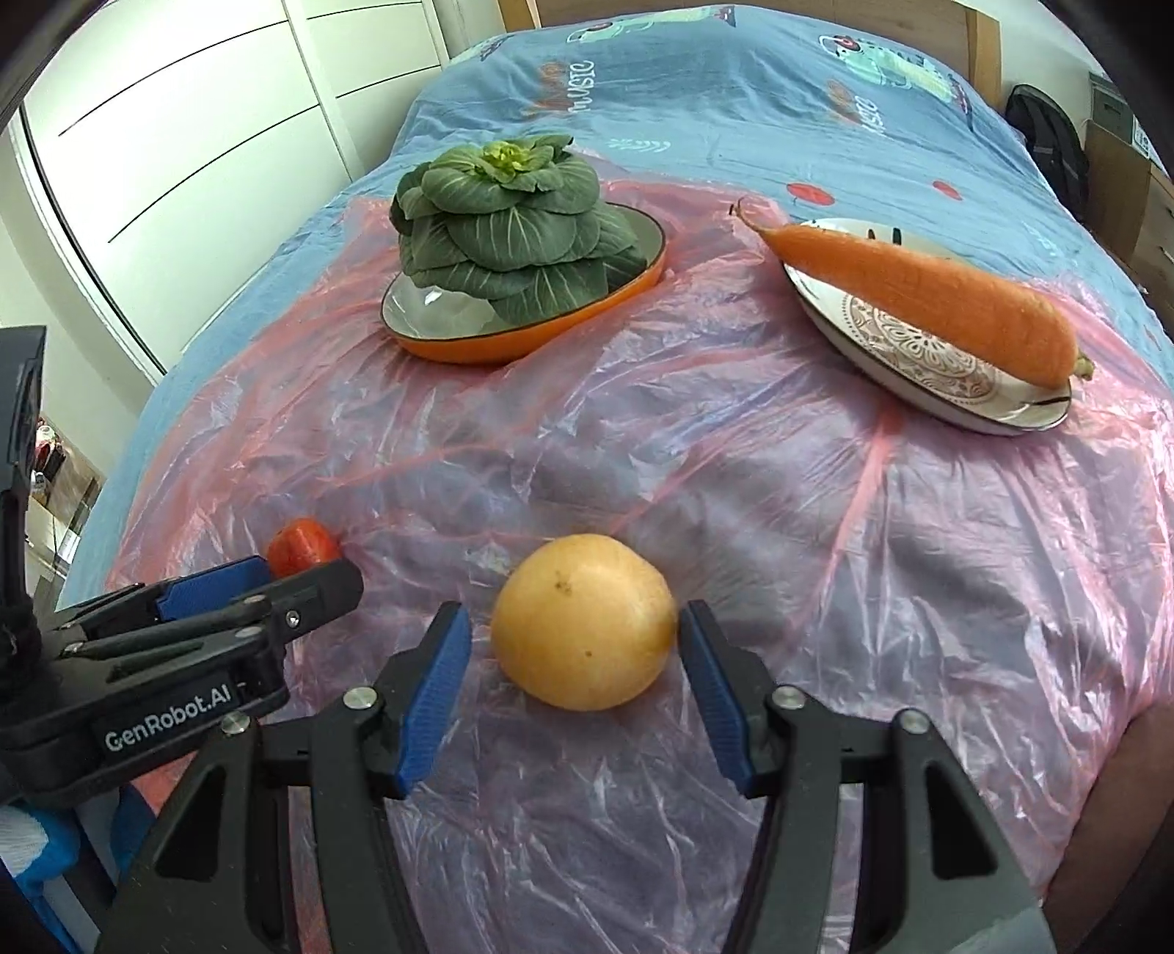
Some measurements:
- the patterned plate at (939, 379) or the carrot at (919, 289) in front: the carrot
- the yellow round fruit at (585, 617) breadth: 48 mm
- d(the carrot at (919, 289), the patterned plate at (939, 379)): 50 mm
